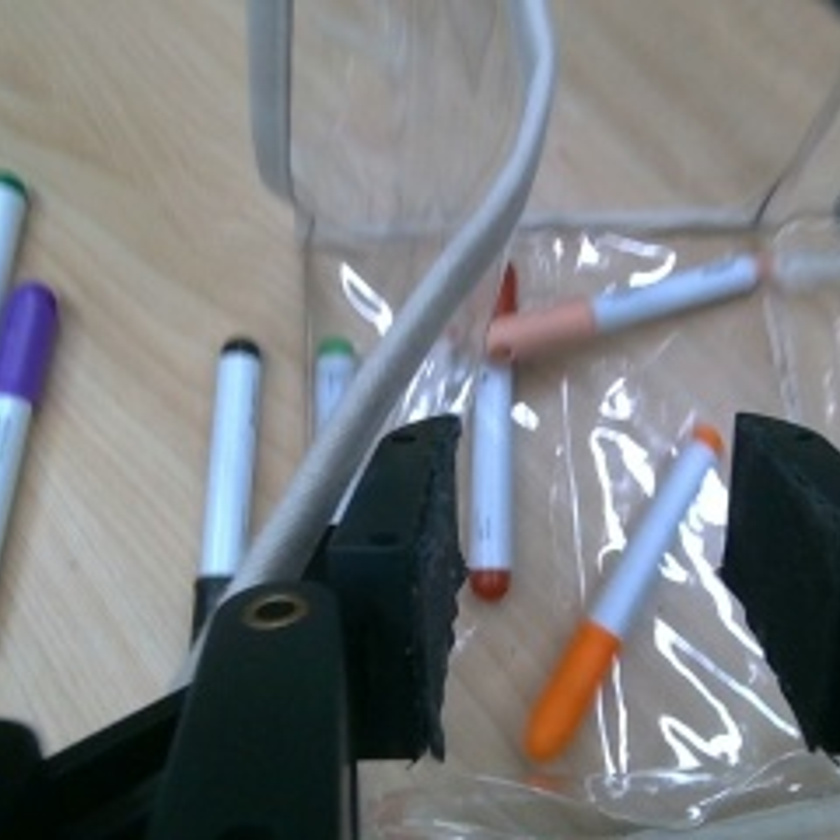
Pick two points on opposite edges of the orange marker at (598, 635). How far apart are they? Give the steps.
Actual span ≈ 13.8 cm
Edge pixels: (535, 756), (709, 428)
Span in pixels = √((709 - 535)² + (756 - 428)²) = 371 px
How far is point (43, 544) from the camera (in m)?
0.26
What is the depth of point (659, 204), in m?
0.34
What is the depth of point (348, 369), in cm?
28.1
